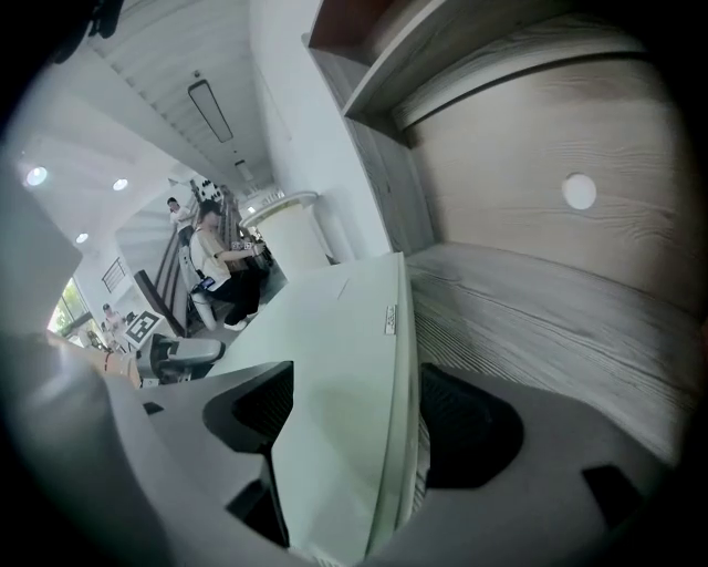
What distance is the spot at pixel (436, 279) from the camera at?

10.5 in

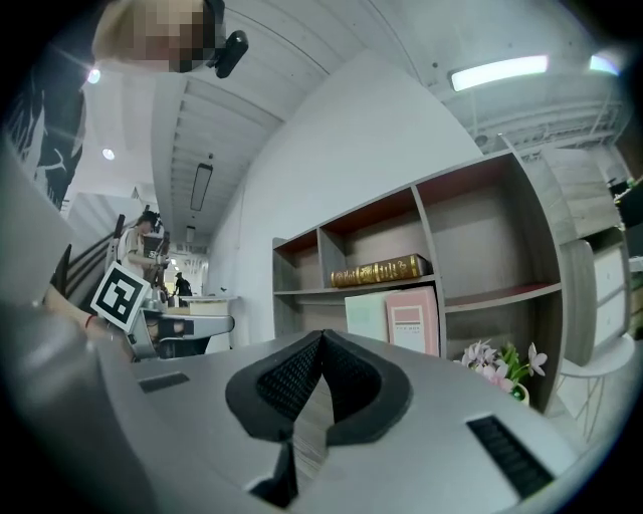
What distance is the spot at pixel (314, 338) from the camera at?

3.7 in

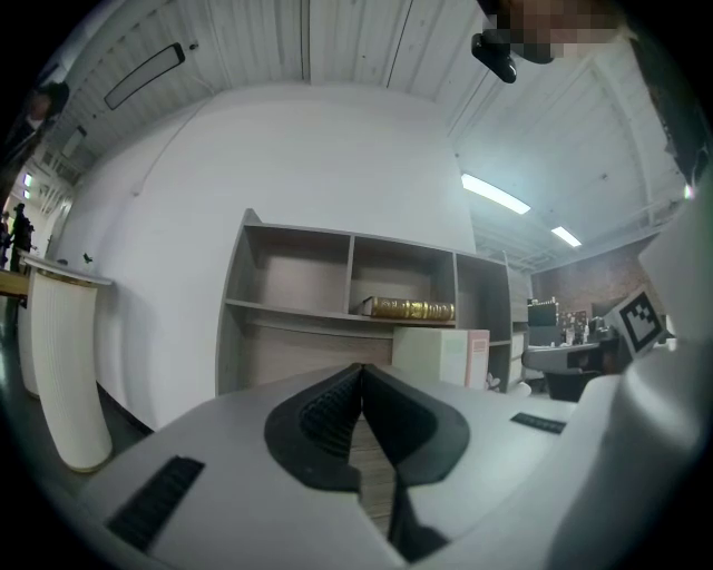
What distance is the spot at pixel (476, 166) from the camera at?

62.1 in

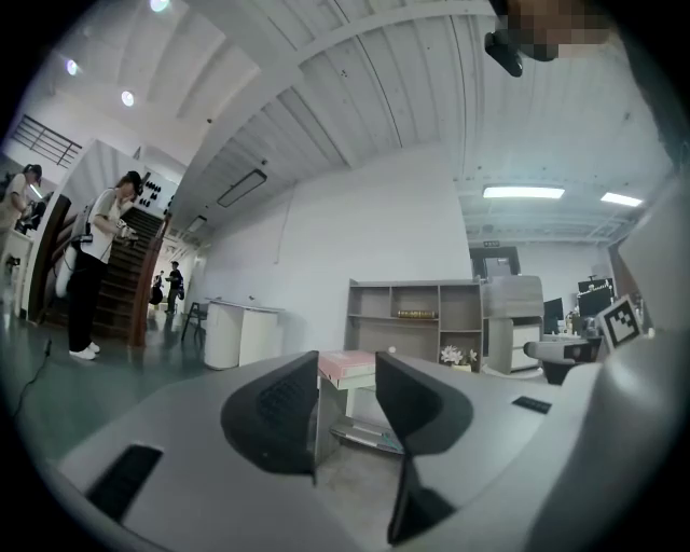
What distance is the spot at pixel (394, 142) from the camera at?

59.0 in

